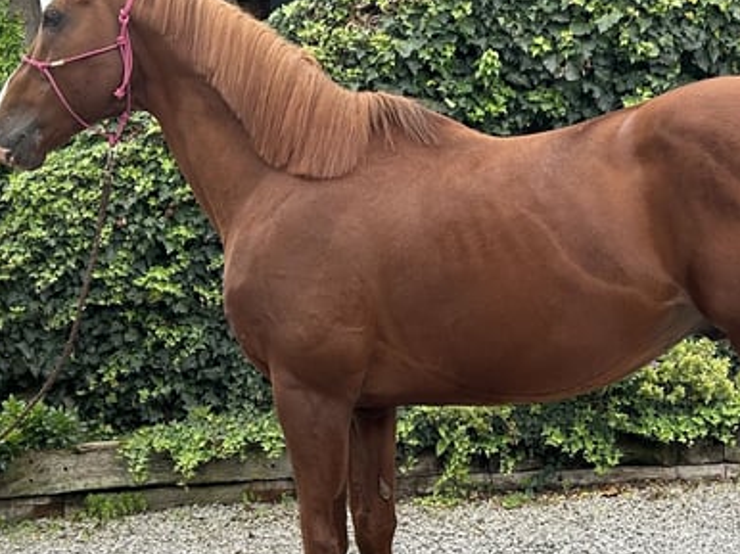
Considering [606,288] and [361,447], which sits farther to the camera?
[361,447]

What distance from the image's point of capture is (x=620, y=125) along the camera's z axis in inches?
108

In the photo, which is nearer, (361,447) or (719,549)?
(361,447)

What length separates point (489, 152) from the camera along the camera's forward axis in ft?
9.59

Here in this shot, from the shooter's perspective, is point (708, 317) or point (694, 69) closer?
point (708, 317)

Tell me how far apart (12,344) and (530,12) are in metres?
3.38

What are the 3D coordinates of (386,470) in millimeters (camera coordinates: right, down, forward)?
(58, 633, 3280)

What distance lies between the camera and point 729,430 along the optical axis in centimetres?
525

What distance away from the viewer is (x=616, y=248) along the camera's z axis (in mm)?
2644

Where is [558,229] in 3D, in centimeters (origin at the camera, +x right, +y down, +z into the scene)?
(52, -13, 269)

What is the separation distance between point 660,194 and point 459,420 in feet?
9.56

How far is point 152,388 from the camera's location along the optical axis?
5817mm

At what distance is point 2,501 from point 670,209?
14.3 feet

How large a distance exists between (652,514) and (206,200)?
2932mm

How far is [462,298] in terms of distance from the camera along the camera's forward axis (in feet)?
9.14

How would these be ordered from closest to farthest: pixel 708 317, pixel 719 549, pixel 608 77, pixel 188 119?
pixel 708 317
pixel 188 119
pixel 719 549
pixel 608 77

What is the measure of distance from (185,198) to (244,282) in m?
2.74

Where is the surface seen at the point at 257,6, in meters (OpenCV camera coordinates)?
(-1.22, -2.99, 11.19)

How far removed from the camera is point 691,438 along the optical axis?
5200 millimetres

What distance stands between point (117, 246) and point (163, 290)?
14.9 inches

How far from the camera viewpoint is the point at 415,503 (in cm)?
539

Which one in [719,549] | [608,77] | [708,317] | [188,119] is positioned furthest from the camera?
[608,77]

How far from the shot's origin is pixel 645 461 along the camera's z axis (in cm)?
537
